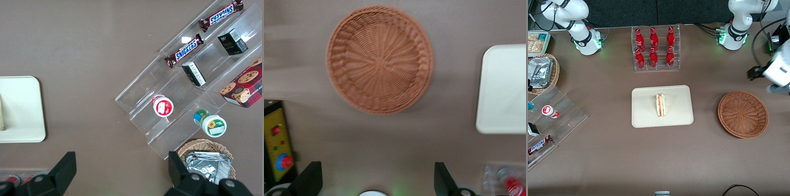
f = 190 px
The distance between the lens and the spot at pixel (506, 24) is 510 millimeters.
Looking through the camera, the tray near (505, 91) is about 562 millimeters away.
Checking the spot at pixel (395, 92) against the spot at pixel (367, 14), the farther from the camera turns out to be the spot at pixel (395, 92).
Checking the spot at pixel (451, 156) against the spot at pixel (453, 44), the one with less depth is the spot at pixel (453, 44).
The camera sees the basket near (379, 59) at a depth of 559 millimeters.
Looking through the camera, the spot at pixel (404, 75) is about 565 millimeters away.
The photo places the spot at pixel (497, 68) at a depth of 544 millimeters.
